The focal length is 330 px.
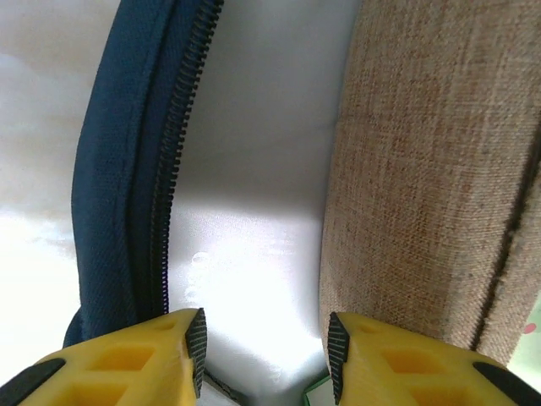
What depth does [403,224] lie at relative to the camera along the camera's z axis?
0.09m

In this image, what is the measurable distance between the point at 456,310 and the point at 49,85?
0.423 feet

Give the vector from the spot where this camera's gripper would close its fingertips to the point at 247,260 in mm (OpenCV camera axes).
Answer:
(-9, -10, 53)

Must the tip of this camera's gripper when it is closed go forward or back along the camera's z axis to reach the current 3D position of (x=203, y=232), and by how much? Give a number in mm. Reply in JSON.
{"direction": "forward", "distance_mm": 41}

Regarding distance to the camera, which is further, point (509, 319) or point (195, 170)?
point (195, 170)

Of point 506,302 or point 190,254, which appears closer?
point 506,302

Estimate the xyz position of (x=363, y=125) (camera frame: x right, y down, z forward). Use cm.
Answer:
(2.9, -2.4, 9.9)

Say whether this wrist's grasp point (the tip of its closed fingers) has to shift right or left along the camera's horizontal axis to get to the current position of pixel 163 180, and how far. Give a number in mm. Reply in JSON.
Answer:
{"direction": "left", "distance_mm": 27}

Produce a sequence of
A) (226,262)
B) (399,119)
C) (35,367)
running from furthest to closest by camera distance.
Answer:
(226,262)
(399,119)
(35,367)

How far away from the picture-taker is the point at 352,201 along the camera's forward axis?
10.6 cm

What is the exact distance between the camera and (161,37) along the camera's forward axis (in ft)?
0.25

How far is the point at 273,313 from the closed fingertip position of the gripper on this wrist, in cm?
6.9

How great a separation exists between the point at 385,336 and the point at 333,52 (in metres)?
0.10

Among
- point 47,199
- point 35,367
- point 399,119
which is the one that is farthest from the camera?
point 47,199

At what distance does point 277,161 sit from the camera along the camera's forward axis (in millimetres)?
132

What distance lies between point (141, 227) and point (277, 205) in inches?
2.63

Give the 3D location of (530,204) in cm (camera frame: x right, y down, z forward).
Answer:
(5.7, 0.0, 7.1)

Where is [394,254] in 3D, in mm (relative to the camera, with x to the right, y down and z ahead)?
(35, 13, 89)

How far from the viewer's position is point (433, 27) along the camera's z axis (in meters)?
0.07

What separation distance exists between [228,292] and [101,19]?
11.2cm

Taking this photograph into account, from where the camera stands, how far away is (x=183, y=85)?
8.3 centimetres

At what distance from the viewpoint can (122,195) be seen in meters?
0.08

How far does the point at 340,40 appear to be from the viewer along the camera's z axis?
117mm

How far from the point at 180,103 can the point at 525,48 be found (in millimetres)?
74

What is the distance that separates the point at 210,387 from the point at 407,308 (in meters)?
0.11

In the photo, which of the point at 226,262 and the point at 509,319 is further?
the point at 226,262

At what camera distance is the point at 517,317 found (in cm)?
8.0
